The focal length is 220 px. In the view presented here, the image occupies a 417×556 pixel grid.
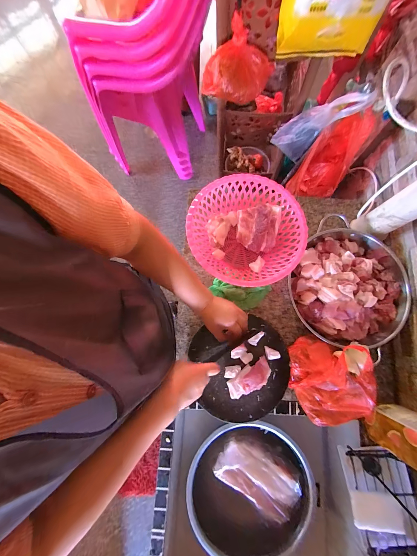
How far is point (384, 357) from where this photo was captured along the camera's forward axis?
2.059 feet

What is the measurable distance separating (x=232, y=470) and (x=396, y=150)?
1024 mm

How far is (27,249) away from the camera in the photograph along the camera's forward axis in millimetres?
184

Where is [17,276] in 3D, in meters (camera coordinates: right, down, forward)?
(-0.151, -0.001, 0.177)

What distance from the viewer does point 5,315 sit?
170mm

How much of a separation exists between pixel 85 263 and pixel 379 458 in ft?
2.522

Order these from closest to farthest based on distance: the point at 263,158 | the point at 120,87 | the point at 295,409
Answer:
the point at 295,409
the point at 120,87
the point at 263,158

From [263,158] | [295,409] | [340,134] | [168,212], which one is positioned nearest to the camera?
[295,409]

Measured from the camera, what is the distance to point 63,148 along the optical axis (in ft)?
0.772

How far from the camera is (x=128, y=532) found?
3.719 feet

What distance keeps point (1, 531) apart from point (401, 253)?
0.854 metres

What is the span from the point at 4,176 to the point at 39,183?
23 millimetres

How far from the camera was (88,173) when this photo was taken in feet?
0.846

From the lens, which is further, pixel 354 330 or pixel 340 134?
pixel 340 134

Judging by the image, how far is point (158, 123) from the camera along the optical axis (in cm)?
117.2

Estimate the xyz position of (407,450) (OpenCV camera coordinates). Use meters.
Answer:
(0.453, 0.393, 0.511)

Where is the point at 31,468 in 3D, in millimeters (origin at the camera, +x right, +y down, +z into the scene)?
(-147, 159, 187)

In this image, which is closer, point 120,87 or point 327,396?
point 327,396

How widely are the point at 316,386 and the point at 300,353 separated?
0.259 feet

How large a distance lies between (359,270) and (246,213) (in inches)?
13.14

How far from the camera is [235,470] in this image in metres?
0.627

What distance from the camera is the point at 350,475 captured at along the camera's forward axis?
1.775 ft

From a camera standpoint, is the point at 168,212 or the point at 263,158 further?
the point at 168,212
